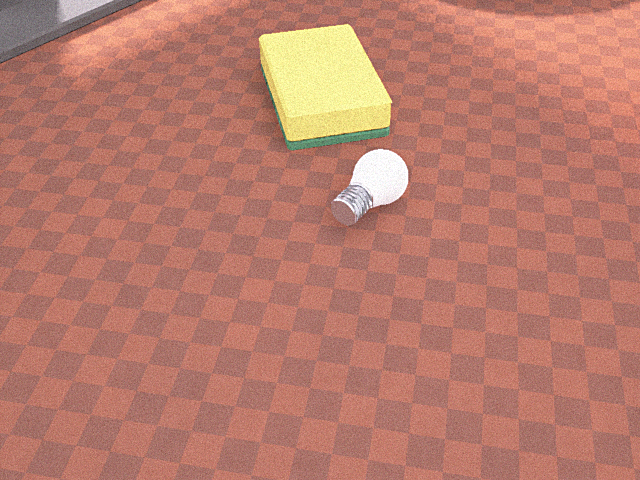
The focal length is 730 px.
[request] What's the depth of the bulb seen at (371, 186) in this frame?
[reply] 0.38 metres.
[request] Is the sponge seen at (323, 87) at a shallower depth than the point at (183, 287)?
[reply] No.
[request] Estimate the distance between the camera and the point at (343, 35).
[reply] 0.49 metres.
[request] what is distance between the bulb seen at (371, 186) and the sponge seen at (323, 87)
[reply] 0.09 metres.
[request] Determine whether the point at (527, 117) is positioned farther from the camera than the point at (474, 304).
[reply] Yes.
[request] dist the point at (369, 178) to the point at (183, 287)?
[reply] 0.11 metres.
